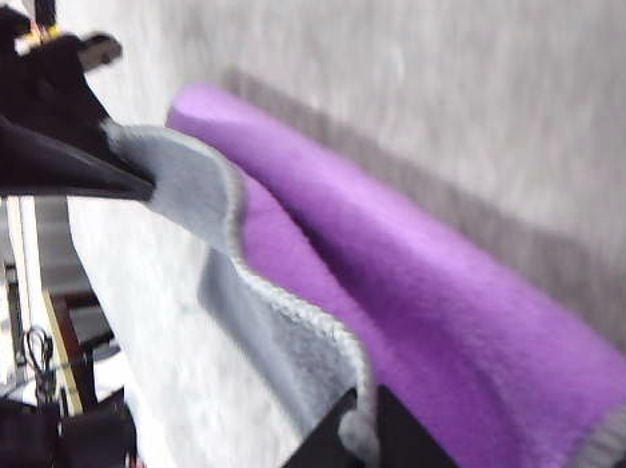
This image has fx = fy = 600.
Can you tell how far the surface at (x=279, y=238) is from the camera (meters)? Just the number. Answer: 0.184
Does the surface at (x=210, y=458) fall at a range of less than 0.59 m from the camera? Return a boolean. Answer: True
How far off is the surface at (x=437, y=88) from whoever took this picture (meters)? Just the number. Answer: 0.160
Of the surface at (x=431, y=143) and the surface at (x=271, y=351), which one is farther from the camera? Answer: surface at (x=271, y=351)
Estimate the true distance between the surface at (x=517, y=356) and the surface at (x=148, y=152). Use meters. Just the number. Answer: 0.169
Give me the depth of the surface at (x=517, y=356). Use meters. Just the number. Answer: 0.124
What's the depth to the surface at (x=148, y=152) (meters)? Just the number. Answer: 0.242
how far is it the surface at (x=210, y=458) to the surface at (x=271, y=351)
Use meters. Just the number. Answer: 0.158
